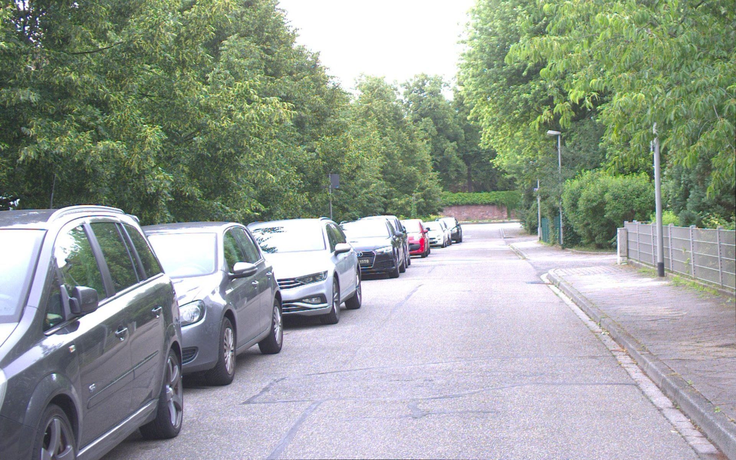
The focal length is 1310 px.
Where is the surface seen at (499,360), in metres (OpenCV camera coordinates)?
(1.33, 1.33, 13.03)

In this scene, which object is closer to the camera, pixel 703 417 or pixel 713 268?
pixel 703 417

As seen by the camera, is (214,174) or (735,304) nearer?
(735,304)

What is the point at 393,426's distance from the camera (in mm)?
9231

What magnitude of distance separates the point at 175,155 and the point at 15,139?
316cm

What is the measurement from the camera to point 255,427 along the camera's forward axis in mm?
9279

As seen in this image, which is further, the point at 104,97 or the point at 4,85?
the point at 104,97

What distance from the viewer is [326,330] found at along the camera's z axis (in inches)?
666

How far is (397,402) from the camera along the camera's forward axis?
33.9 feet

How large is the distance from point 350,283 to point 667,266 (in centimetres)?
1013

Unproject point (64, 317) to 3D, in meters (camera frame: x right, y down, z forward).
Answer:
(-1.58, 0.48, 6.91)

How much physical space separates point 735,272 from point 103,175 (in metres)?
9.16

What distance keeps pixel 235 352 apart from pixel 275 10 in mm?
25817

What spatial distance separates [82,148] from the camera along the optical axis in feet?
58.6

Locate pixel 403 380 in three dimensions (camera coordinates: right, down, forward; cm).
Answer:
(33, 136, 1161)

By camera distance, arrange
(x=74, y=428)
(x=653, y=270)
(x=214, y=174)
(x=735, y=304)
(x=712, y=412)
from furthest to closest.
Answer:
(x=653, y=270) → (x=214, y=174) → (x=735, y=304) → (x=712, y=412) → (x=74, y=428)

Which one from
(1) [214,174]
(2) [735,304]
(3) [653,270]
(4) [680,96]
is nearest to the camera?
(4) [680,96]

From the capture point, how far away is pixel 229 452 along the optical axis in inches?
333

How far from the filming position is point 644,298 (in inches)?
783

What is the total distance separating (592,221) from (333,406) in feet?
115

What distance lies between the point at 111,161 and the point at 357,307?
4.76 m

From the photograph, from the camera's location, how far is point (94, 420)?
665 centimetres

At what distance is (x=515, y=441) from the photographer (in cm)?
863
